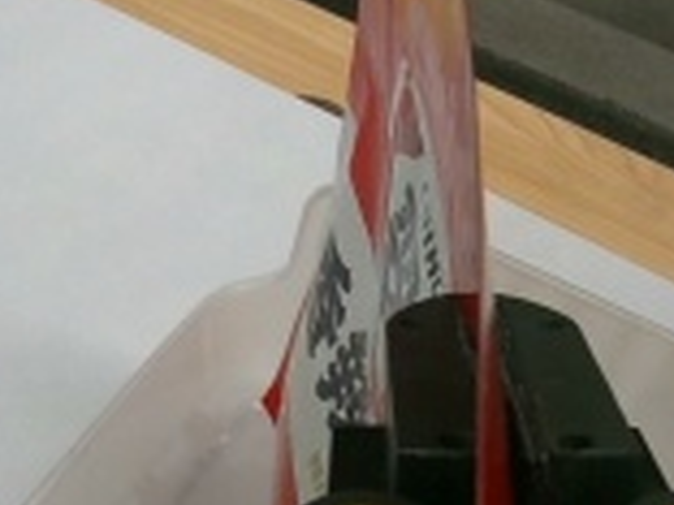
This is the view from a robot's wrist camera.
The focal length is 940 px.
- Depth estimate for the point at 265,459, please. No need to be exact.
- It's about 29cm away.
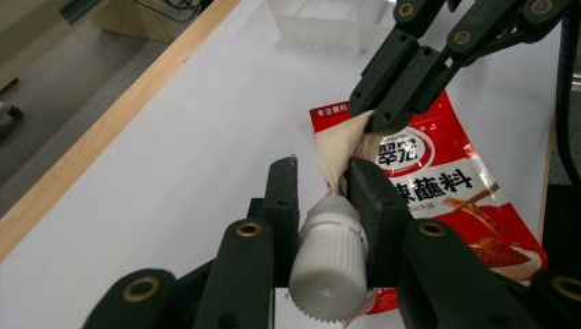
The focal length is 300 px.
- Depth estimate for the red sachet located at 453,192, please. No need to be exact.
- It's about 28cm away.
